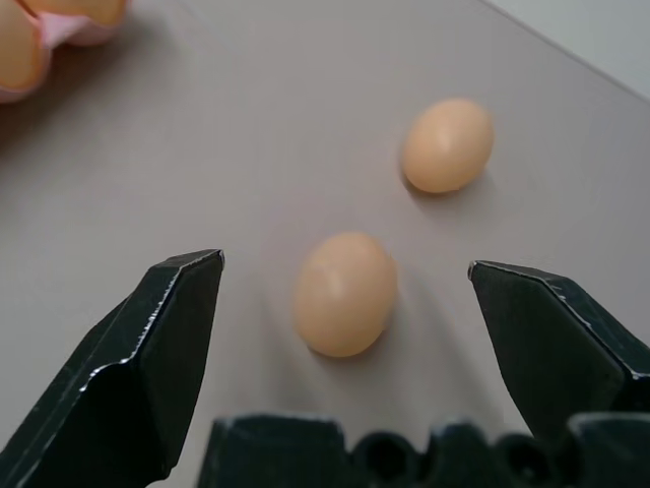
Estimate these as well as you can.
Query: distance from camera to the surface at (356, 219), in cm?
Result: 17.5cm
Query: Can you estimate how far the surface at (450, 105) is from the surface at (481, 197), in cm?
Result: 4.9cm
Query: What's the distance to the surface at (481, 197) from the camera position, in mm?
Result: 193mm
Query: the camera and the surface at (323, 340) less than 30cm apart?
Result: yes
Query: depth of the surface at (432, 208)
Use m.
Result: 0.186m
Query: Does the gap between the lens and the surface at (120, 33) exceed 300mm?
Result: no
